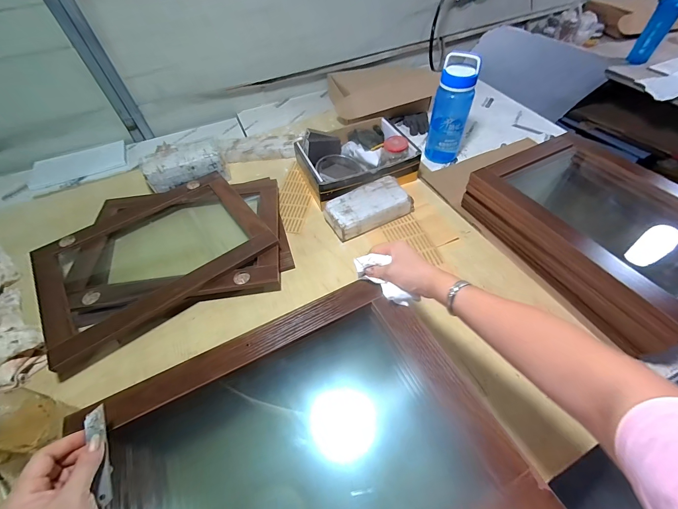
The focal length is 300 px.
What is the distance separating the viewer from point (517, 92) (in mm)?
1423

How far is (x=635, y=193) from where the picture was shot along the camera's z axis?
710 mm

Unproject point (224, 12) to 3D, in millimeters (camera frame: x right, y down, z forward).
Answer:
(-378, -796, 997)

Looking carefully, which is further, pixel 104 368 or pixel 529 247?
pixel 529 247

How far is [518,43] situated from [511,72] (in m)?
0.116

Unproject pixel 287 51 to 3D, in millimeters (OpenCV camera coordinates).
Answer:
(-195, -773, 1155)

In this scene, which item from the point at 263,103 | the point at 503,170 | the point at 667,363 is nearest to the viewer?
the point at 667,363

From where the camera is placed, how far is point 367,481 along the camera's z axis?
0.880 meters

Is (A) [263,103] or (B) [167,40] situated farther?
(A) [263,103]

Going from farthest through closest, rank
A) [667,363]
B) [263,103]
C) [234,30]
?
[263,103], [234,30], [667,363]

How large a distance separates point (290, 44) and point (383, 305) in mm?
1136

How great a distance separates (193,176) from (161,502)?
2.448 feet

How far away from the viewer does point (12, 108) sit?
1212 mm

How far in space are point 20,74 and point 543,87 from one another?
2191 mm

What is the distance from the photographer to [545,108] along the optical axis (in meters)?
1.477

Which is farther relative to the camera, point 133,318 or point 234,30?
point 234,30

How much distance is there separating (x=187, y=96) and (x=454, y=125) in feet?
3.044

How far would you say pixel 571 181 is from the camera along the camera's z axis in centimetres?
80.8

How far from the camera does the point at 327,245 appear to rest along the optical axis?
76.2 cm

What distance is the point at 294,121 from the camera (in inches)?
46.23

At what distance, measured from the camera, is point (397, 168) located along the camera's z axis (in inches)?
32.71

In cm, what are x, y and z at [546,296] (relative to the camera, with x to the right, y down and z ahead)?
(44.2, 9.1, 64.7)

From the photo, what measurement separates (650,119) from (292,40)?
68.85 inches
